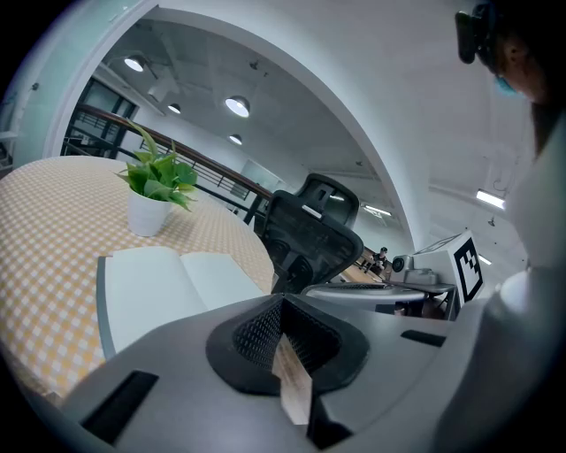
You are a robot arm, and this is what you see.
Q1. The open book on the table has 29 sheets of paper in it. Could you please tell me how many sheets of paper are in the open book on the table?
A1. The open book has 29 sheets of paper in it.

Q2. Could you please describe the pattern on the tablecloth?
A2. The tablecloth has a checked pattern.

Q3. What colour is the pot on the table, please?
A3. The pot is white.

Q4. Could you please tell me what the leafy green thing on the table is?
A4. A potted plant

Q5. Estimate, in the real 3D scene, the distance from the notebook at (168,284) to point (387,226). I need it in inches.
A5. roughly 244.8 inches

